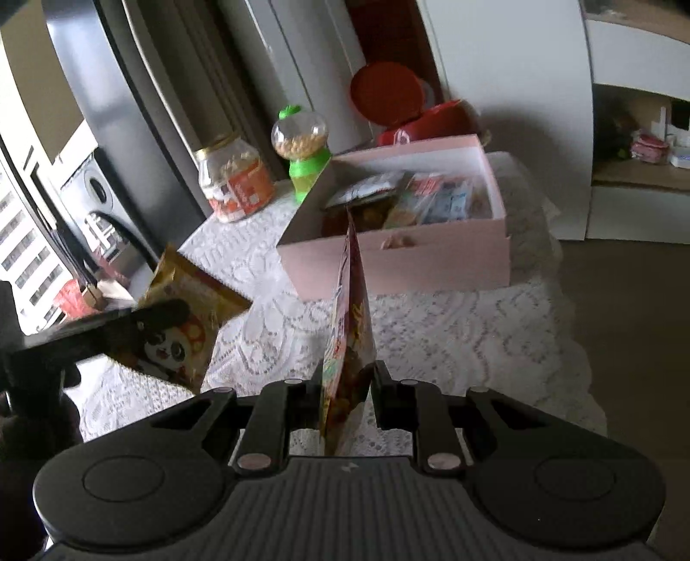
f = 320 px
The additional distance from the camera to the spot at [274, 121], beyond the spot at [525, 56], is 23.0 cm.
The depth of the spot at [573, 397] is 16.8 cm.
Relative to the camera, the spot at [146, 359] sits at a depth of 17.5 cm.
